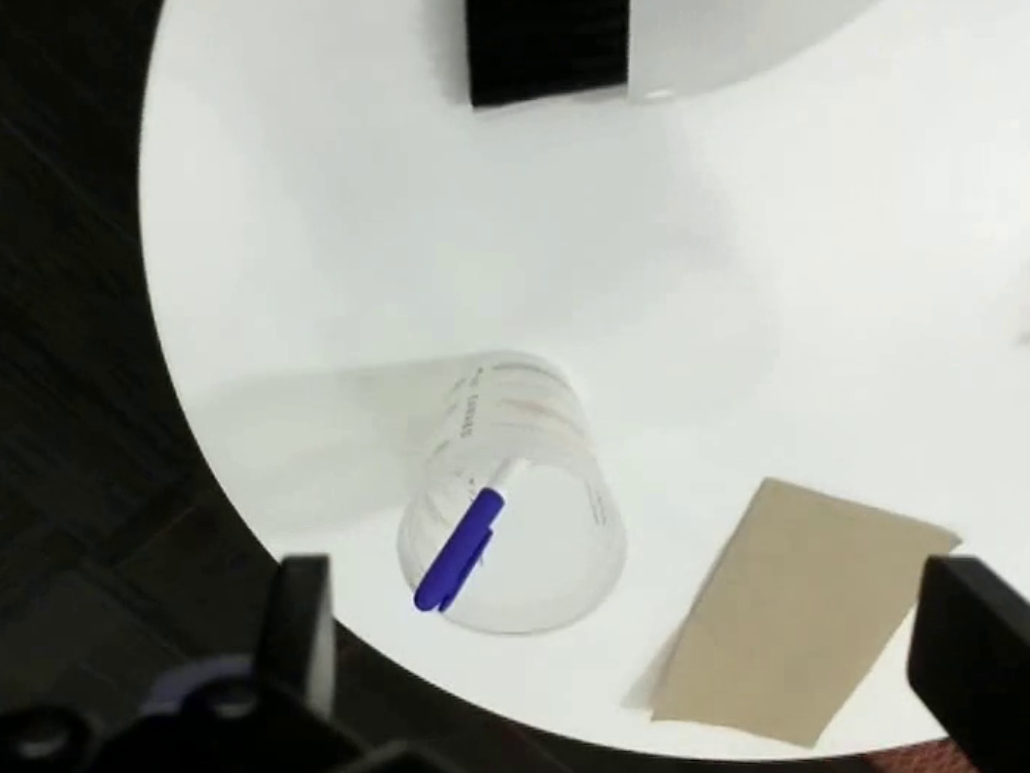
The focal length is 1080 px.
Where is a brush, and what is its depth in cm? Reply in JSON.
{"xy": [549, 13], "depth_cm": 41.2}
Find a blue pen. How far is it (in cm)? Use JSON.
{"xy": [462, 549], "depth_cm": 43.4}
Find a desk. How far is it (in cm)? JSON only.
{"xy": [789, 309], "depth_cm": 48.5}
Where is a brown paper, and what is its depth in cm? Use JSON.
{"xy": [804, 619], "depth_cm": 57.7}
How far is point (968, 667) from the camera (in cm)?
14.4
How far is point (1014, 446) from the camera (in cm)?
51.7
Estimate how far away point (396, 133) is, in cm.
45.2
